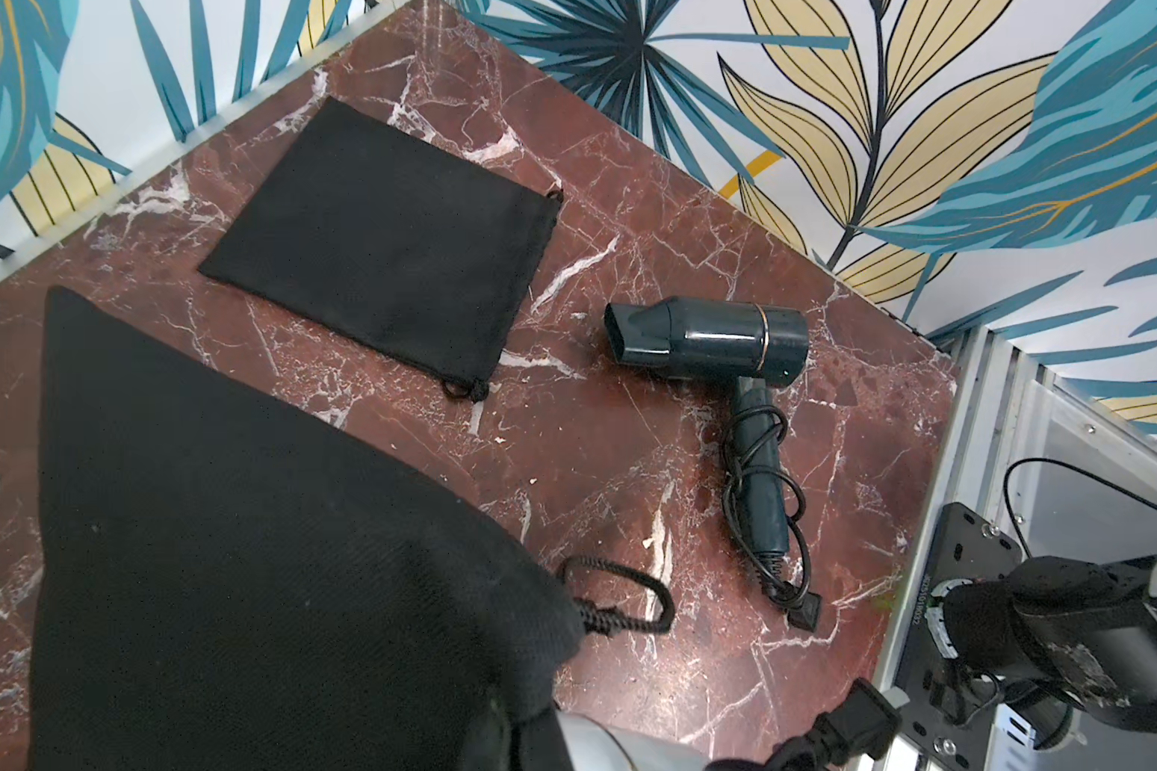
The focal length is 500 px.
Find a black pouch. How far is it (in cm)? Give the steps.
Position in the image: (387, 238)
Opposite edges: (258, 189), (521, 301)
Span in pixels = √((521 − 258)² + (301 − 189)²) = 286 px
Physical span ≈ 24.5 cm
Depth = focal length × physical span / span in pixels = 500 × 24.5 / 286 = 42.8 cm
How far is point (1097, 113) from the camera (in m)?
0.384
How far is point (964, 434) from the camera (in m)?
0.486
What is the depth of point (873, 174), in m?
0.501
